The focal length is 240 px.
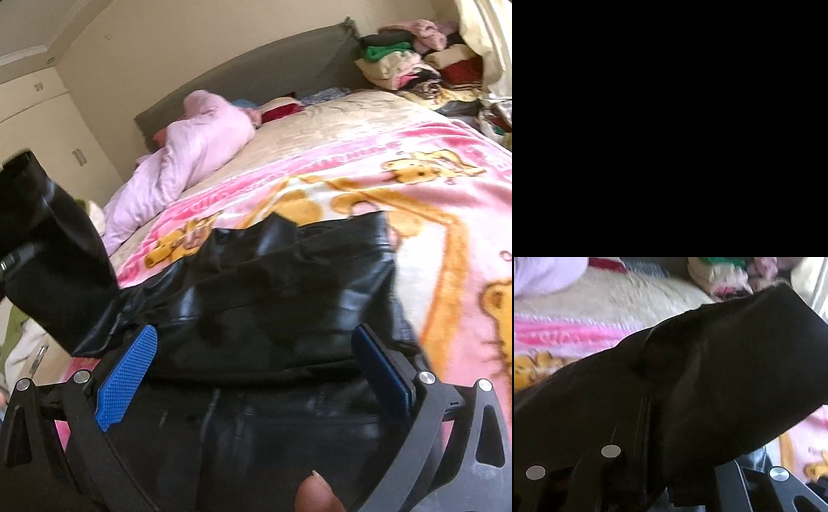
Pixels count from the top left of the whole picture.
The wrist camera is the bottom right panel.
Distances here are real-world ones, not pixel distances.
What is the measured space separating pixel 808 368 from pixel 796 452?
19.15 inches

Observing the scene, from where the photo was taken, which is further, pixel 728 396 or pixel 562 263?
pixel 562 263

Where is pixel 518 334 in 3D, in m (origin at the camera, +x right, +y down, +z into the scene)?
(-0.375, -0.111, 0.500)

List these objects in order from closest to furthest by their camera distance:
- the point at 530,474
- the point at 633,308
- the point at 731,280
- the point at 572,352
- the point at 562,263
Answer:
the point at 530,474 < the point at 572,352 < the point at 562,263 < the point at 633,308 < the point at 731,280

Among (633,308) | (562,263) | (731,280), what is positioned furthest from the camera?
(731,280)

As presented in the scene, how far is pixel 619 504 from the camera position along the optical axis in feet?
0.23

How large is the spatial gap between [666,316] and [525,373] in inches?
27.93

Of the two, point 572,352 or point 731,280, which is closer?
point 572,352

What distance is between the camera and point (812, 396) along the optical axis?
0.219 ft

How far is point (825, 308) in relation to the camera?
1.61 m

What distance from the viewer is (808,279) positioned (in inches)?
65.24

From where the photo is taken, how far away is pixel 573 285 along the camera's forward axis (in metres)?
1.02

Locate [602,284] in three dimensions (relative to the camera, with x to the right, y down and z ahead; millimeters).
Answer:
(-358, -516, 1149)

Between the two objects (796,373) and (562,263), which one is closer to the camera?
(796,373)

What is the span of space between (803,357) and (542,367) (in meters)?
0.49

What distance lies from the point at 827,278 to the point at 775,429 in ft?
6.73

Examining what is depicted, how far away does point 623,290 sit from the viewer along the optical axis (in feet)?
3.81

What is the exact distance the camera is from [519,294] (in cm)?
69.4

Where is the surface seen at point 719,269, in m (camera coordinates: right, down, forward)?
(0.366, -0.821, 1.594)

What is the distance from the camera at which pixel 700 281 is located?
5.728 ft

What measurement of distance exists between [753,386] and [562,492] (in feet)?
0.23

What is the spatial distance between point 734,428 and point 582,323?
26.95 inches

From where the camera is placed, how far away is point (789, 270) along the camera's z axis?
173.0 cm
